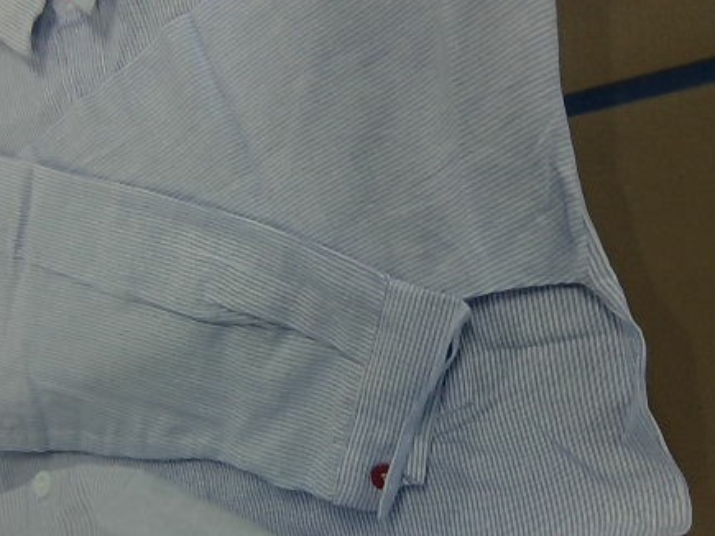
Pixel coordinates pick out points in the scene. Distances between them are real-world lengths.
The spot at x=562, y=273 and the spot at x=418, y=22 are 13.2 cm apart.
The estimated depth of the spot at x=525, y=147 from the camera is 33.8 cm.
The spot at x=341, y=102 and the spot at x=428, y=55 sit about 4.8 cm from each other.
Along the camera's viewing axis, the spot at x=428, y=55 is 35.2 cm out.
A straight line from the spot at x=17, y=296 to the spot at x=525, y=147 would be 32.6 cm long.
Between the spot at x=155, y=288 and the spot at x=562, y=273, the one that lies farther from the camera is the spot at x=155, y=288.
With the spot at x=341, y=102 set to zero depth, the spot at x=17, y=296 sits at 10.1 cm.
